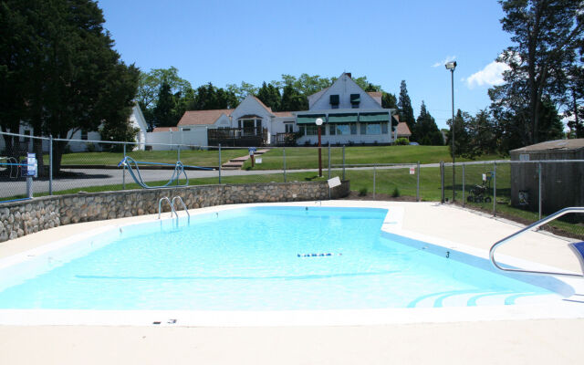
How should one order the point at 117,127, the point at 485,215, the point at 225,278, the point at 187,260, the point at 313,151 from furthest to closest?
1. the point at 313,151
2. the point at 117,127
3. the point at 485,215
4. the point at 187,260
5. the point at 225,278

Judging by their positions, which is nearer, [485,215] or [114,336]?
[114,336]

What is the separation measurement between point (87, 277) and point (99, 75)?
18.0m

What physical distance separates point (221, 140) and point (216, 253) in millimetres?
32614

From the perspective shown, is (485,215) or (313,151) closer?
(485,215)

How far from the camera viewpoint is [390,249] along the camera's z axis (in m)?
8.80

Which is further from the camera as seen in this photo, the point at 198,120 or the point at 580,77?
the point at 198,120

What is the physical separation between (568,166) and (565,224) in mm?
2571

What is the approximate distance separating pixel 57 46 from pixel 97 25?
482 cm

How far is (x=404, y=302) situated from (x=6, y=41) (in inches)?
868

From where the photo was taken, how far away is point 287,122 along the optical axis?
147 ft

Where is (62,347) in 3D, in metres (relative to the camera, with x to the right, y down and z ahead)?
(-1.81, 1.30, 3.18)

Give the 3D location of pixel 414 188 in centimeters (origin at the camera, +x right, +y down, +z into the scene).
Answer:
(626, 30, 2056)

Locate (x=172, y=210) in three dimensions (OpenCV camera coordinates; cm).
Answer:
(-380, 89, 1286)

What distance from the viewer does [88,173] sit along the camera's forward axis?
1423 centimetres

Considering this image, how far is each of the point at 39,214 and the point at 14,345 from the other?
751cm

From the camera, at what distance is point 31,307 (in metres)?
5.39

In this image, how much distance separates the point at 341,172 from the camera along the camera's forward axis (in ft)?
73.0

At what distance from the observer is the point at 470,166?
26688 mm

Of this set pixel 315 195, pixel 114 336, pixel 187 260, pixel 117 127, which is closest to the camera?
pixel 114 336

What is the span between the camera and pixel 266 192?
1728 cm

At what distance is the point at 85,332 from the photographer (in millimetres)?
3459

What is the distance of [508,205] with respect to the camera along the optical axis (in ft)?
47.9
